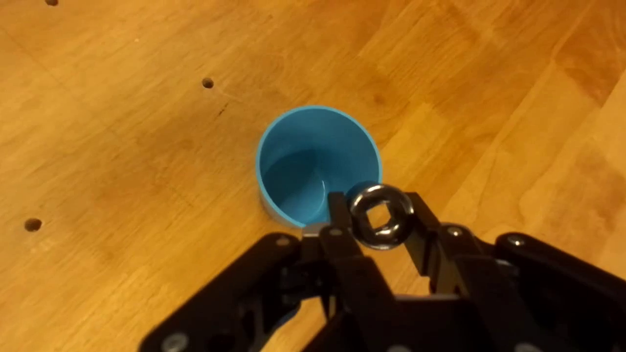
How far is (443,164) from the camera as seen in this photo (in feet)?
1.051

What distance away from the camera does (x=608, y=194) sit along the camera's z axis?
0.354 meters

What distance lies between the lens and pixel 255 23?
0.311 meters

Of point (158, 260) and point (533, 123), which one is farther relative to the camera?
point (533, 123)

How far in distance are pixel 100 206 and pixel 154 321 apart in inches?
3.50

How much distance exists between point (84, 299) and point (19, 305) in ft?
0.121

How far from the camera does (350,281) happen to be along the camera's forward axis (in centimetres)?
9.3

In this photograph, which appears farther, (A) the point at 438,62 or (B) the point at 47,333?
(A) the point at 438,62

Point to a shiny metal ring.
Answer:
(359, 217)

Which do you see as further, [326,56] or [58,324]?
[326,56]

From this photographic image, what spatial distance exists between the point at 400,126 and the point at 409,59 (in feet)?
0.229

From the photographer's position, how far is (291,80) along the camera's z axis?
12.06 inches

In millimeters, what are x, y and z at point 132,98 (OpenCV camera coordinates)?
(-139, -61, 274)

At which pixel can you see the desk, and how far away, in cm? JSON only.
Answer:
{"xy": [146, 146], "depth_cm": 26.9}

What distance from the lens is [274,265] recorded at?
106 millimetres

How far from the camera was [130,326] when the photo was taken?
24.1 cm

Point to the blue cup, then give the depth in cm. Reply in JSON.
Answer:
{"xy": [313, 156], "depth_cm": 26.9}

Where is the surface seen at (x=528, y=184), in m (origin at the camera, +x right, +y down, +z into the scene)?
(0.201, 0.006, 0.335)

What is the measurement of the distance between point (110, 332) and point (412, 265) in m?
0.223

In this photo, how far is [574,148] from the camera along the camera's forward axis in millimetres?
357
